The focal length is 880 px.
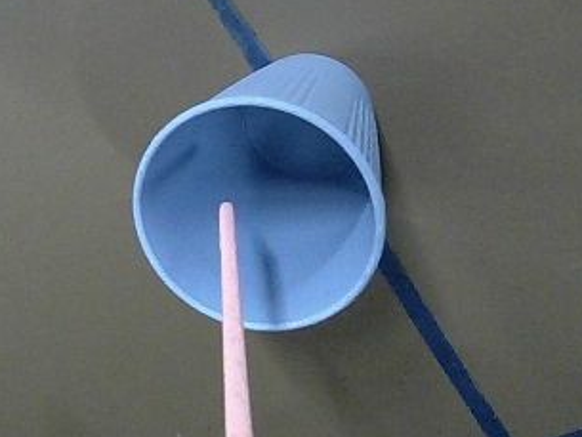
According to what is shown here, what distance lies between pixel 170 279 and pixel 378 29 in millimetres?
136

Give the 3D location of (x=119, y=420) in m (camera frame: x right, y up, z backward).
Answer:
(-0.093, -0.110, -0.473)

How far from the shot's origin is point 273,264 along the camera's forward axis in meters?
0.334

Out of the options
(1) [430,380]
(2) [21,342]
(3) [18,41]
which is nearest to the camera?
(3) [18,41]

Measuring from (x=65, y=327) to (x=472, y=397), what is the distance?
205 mm

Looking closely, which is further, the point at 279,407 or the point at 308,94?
the point at 279,407

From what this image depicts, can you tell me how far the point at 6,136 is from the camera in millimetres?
412

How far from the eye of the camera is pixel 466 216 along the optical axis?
0.388 m

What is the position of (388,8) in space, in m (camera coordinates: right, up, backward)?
(0.038, 0.083, -0.356)

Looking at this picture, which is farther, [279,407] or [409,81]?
[279,407]

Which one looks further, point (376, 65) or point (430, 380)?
point (430, 380)

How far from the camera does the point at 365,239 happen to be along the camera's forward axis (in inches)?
11.95

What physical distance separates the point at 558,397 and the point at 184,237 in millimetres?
201

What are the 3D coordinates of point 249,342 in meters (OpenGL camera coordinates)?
(-0.021, -0.061, -0.436)

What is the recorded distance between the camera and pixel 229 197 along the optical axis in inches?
13.86

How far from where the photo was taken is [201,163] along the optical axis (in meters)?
0.333

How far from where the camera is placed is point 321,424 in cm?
44.8

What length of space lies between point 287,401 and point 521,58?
20.0 cm

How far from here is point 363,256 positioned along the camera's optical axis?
0.297 m

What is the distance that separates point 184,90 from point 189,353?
0.139 m

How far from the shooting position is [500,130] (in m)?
0.369

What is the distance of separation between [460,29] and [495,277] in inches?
4.34

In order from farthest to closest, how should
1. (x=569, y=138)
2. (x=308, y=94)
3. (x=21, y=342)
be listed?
(x=21, y=342) > (x=569, y=138) > (x=308, y=94)
